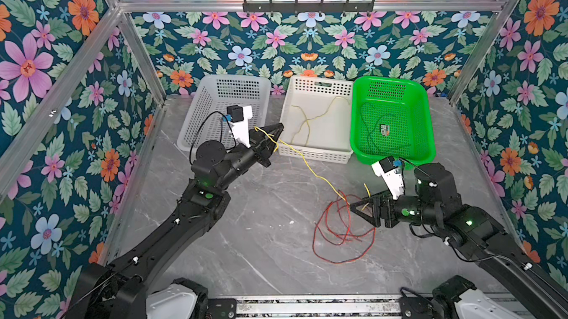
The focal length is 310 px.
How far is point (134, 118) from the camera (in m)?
1.091
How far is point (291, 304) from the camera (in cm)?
77.3
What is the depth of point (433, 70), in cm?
117.2
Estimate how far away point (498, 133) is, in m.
1.008
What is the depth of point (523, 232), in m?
0.908
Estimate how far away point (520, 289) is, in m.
0.473
